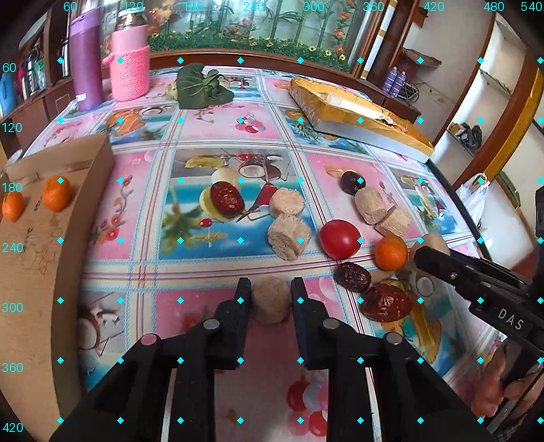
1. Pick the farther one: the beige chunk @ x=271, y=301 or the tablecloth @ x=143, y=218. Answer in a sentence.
Of the beige chunk @ x=271, y=301 and the tablecloth @ x=143, y=218, the one sitting further away is the tablecloth.
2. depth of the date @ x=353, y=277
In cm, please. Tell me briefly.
The date @ x=353, y=277 lies at roughly 13.6 cm from the camera.
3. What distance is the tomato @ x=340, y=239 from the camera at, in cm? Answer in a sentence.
The distance between the camera and the tomato @ x=340, y=239 comes out to 14.3 cm.
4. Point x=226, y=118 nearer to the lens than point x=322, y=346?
no
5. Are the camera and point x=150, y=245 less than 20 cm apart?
yes
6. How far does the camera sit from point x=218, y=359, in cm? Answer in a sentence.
The estimated depth of point x=218, y=359 from the camera is 6.4 cm.
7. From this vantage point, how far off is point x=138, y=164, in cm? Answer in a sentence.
In this image, the depth of point x=138, y=164 is roughly 17.3 cm.
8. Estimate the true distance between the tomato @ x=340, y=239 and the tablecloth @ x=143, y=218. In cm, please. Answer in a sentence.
The direct distance between the tomato @ x=340, y=239 and the tablecloth @ x=143, y=218 works out to 15.0 cm.
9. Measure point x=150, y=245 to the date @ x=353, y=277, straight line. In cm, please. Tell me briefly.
Straight-line distance, point x=150, y=245 to the date @ x=353, y=277: 14.6 cm.
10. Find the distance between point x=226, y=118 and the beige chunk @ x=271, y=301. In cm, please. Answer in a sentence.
The 3D distance between point x=226, y=118 and the beige chunk @ x=271, y=301 comes to 24.6 cm.
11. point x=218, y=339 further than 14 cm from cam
no
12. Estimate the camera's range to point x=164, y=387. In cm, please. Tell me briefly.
Point x=164, y=387 lies at roughly 5.3 cm from the camera.
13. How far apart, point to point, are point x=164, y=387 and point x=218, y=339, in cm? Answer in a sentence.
Taking depth into account, point x=164, y=387 and point x=218, y=339 are 3.1 cm apart.
